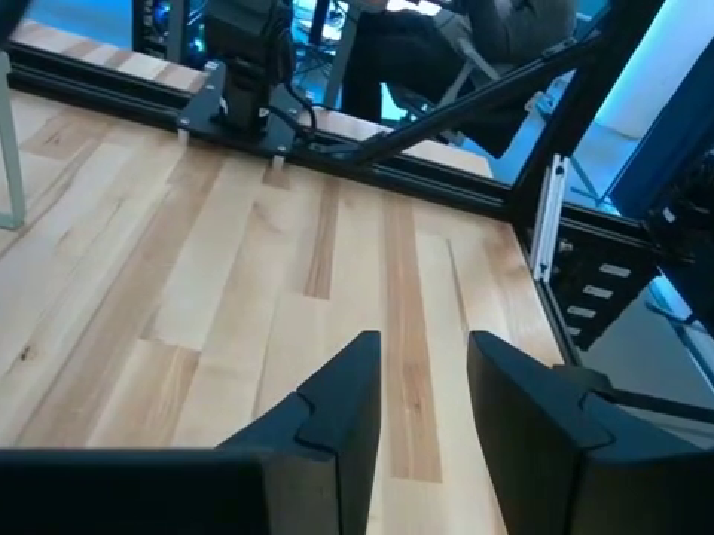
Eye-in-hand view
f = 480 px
the spot at pixel 208,147 observed depth: 0.555 metres.
farther one between the spot at pixel 628,202 and the spot at pixel 183,185: The spot at pixel 628,202.
the spot at pixel 259,458 range from camera: 0.035 metres.
the spot at pixel 43,183 distance to camera: 0.437 metres.
depth to the spot at pixel 368,348: 0.096 metres.
measured depth of the spot at pixel 484,416: 0.093 metres.
the spot at pixel 208,147 ↔ the spot at pixel 43,183 distance: 0.172 metres.
